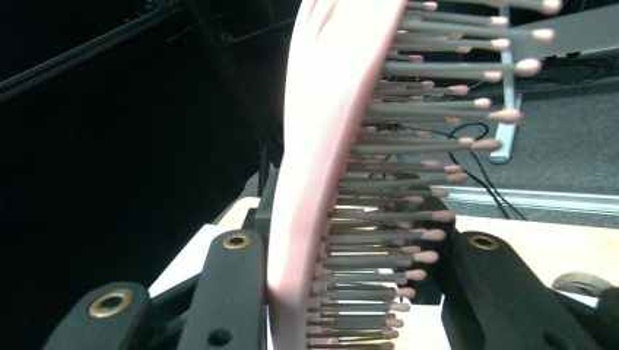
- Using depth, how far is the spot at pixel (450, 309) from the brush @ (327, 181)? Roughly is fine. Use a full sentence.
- The direct distance between the spot at pixel (450, 309) and the brush @ (327, 181) works out to 43 mm.
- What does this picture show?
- A close-up of a pale pink hairbrush with grey, pink-tipped bristles between the black fingers of a gripper.
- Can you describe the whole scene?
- A pale pink brush stands upright between two black gripper fingers, with its grey bristles pointing to the right. Below and behind it is a light wood-coloured surface with something white on it. Further back are a grey floor with dark cables and a large dark area on the left.
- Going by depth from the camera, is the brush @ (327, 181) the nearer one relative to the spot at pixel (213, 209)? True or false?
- True.
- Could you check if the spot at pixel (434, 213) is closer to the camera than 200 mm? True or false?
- True.
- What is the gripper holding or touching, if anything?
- A pale pink hairbrush
